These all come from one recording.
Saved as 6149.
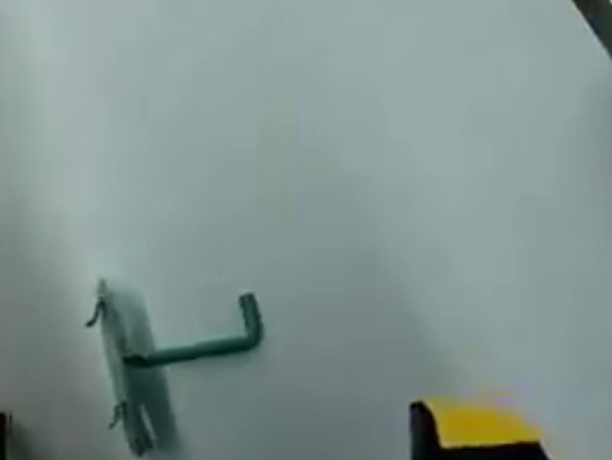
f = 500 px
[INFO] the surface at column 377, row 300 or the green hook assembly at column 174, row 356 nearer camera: the green hook assembly at column 174, row 356
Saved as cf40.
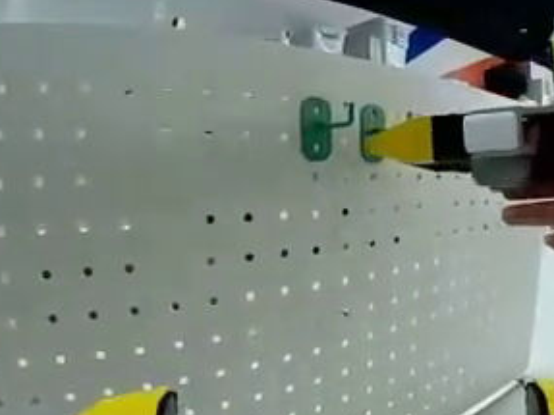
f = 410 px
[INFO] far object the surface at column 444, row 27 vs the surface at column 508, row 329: the surface at column 444, row 27
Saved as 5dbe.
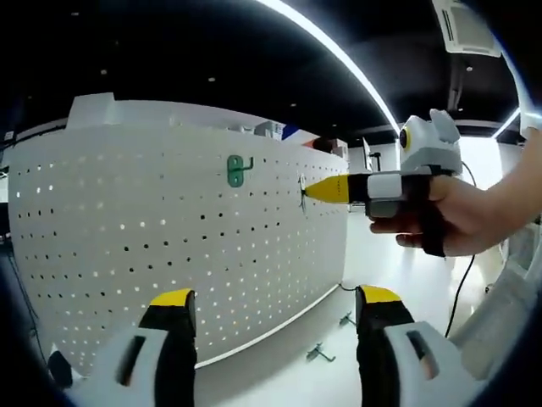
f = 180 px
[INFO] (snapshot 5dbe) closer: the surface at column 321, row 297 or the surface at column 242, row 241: the surface at column 242, row 241
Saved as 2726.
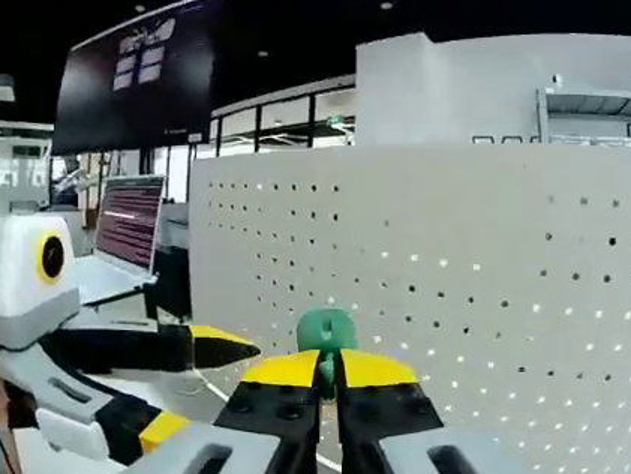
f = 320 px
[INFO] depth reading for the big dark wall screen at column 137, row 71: 56.8 cm
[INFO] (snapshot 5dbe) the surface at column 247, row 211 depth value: 25.8 cm
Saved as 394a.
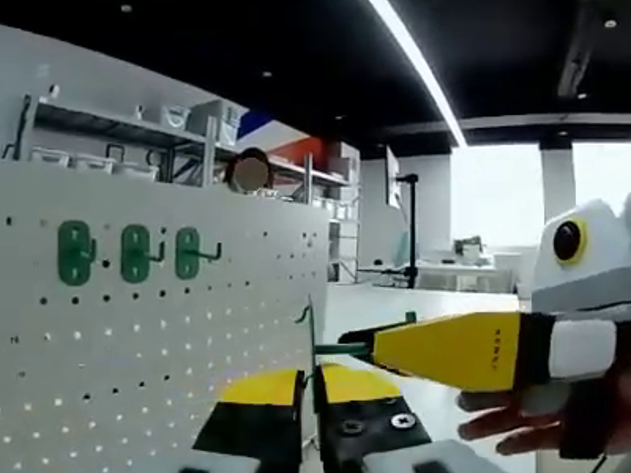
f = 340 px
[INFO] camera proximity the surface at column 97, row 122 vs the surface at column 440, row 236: the surface at column 97, row 122
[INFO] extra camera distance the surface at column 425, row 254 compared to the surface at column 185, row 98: 96.4 cm
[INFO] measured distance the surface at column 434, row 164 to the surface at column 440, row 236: 125.2 cm
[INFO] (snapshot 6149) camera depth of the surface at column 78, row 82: 14.1 cm
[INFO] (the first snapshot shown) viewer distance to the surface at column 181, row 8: 15.7 cm
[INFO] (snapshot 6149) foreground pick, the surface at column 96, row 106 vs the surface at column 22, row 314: the surface at column 22, row 314
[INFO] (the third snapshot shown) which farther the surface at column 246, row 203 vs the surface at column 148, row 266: the surface at column 246, row 203
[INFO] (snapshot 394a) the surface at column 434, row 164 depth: 550.7 cm
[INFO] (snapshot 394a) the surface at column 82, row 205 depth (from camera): 18.8 cm
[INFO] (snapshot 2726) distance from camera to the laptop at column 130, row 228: 69.9 cm
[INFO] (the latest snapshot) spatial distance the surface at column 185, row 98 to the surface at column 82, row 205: 325.5 cm
